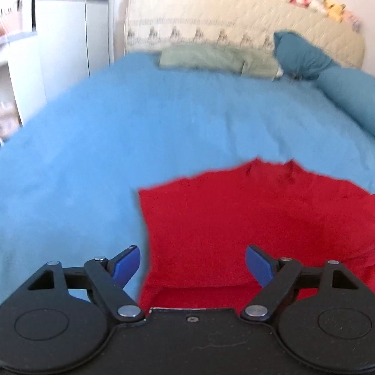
The green pillow @ x=215, y=59 or the blue bed sheet @ x=108, y=138: which one is farther away from the camera?
green pillow
The red knit garment @ x=253, y=219 or the spot at x=195, y=315: which one is farther away from the camera?
red knit garment @ x=253, y=219
The spot at x=105, y=123 or the spot at x=166, y=92: which one is farther away from the camera?
spot at x=166, y=92
The spot at x=181, y=153 or the spot at x=278, y=199: which one is farther away from the camera?
spot at x=181, y=153
The spot at x=58, y=340 or the spot at x=194, y=51: which one is farther away from the camera?
spot at x=194, y=51
